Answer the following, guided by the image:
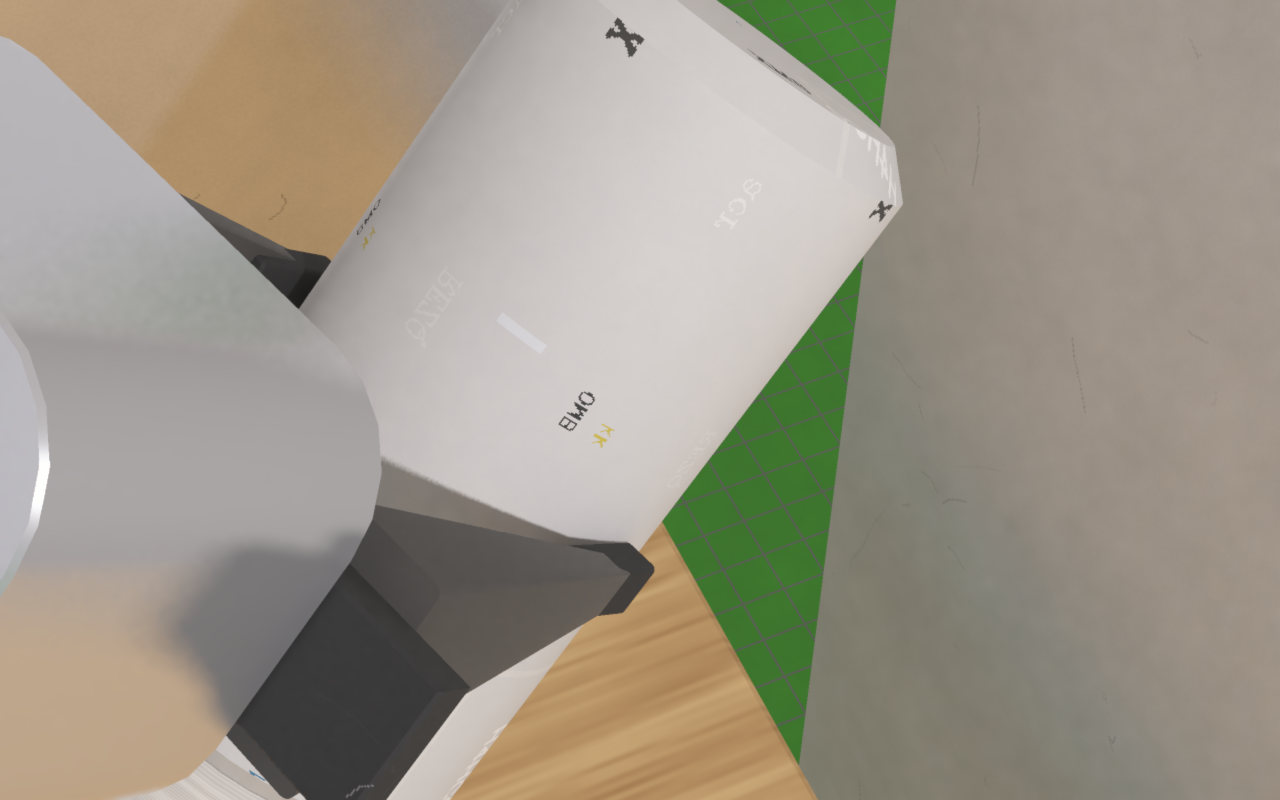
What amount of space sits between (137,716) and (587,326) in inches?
3.79

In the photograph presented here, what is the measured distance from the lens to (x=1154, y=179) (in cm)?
49.1

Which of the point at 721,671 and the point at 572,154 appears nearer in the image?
the point at 572,154

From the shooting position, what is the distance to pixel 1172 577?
0.548m

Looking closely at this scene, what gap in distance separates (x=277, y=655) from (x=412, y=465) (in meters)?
0.072

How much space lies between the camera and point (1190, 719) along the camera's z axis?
56.5cm

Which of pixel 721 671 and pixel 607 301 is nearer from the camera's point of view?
pixel 607 301

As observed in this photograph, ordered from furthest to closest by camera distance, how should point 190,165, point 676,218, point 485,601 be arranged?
point 190,165 → point 676,218 → point 485,601

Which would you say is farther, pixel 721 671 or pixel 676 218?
pixel 721 671

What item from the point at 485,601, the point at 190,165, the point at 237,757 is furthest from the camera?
the point at 190,165

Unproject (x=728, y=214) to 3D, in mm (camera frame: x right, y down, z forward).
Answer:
(12, -25, 269)

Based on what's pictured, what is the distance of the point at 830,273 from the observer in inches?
11.20

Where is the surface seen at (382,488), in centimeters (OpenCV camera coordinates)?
(-3.6, 1.2, 28.0)

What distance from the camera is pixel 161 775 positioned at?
0.209 meters

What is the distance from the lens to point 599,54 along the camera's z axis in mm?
267

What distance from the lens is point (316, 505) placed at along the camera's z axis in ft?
0.646

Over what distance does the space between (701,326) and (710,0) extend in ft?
0.195

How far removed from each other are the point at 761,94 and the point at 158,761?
0.385ft

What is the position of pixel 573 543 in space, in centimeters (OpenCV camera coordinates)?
(-0.9, 2.0, 28.8)

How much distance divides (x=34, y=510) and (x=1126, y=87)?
37.6 centimetres

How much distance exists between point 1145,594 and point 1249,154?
0.519ft

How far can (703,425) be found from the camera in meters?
0.288

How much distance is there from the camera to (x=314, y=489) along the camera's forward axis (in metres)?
0.196
